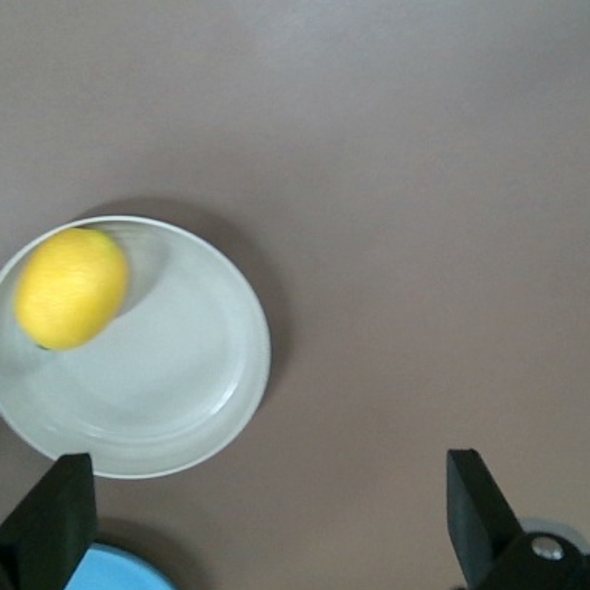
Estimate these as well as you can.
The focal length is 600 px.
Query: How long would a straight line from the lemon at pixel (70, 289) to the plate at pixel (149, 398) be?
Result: 4.8 in
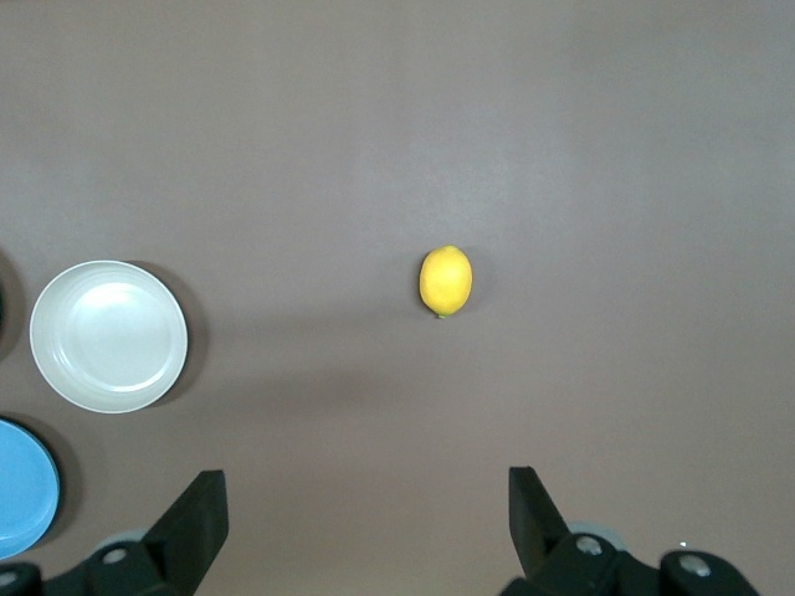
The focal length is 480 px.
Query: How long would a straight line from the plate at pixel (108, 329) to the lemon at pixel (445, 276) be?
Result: 17.4 in
